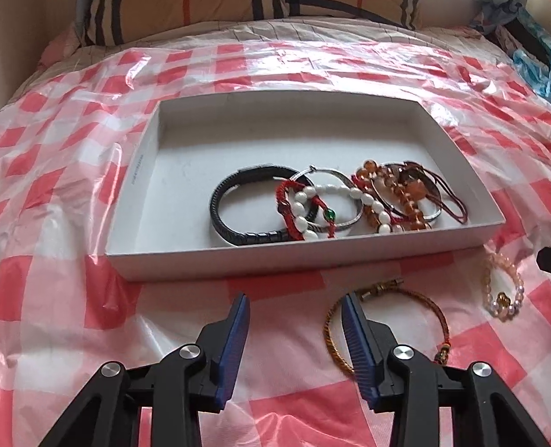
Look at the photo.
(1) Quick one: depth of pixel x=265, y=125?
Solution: approximately 0.266 meters
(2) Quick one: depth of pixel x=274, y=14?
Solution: approximately 0.654 meters
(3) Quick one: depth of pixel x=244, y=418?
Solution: approximately 0.106 meters
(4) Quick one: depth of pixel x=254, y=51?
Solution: approximately 0.484 meters
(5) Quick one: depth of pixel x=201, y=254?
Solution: approximately 0.142 meters
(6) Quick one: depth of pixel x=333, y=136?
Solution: approximately 0.260 meters
